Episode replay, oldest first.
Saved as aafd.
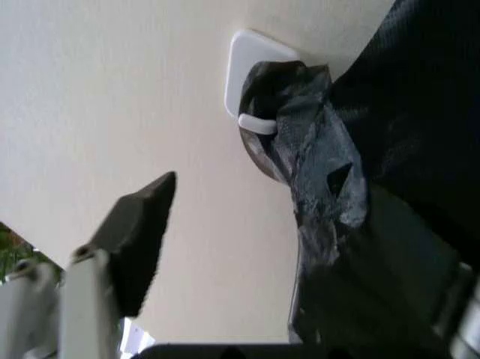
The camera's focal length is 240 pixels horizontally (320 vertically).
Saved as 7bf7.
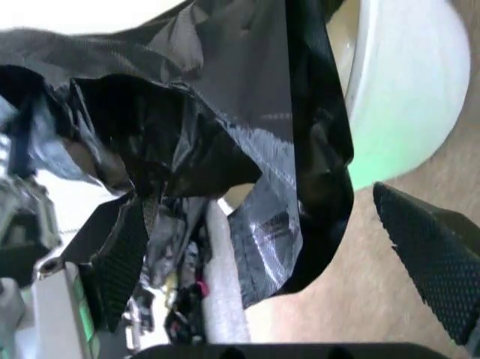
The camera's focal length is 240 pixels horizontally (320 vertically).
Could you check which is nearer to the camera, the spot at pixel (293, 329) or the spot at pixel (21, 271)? the spot at pixel (21, 271)
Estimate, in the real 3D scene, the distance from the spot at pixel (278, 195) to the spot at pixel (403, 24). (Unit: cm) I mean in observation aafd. about 12.8 centimeters
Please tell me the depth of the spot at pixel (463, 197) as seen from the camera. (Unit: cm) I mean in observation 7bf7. about 30.6 centimeters
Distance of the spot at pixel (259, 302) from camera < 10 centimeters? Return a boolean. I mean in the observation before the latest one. false
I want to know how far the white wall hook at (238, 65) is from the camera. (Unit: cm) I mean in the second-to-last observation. about 17.1 centimeters
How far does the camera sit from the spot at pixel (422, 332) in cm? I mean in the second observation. about 34.8 centimeters
